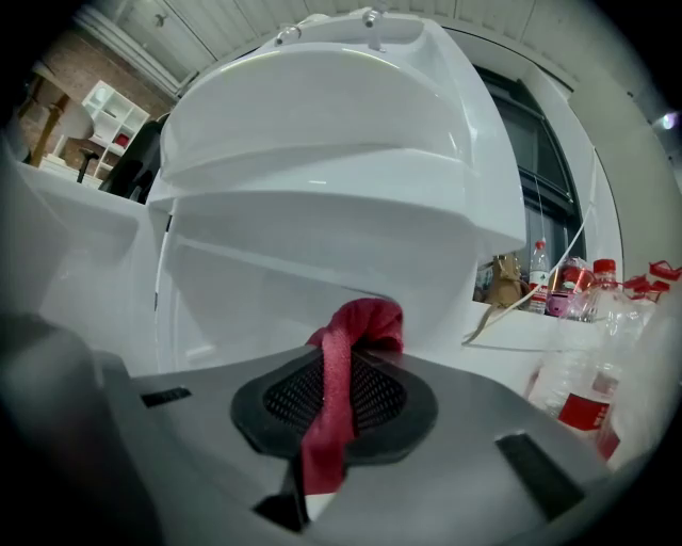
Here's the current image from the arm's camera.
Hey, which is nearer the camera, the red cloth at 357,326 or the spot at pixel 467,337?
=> It looks like the red cloth at 357,326 is nearer.
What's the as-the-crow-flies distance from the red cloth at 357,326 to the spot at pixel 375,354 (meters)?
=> Around 0.020 m, point to point.
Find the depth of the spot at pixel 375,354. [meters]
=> 0.087 m, roughly.
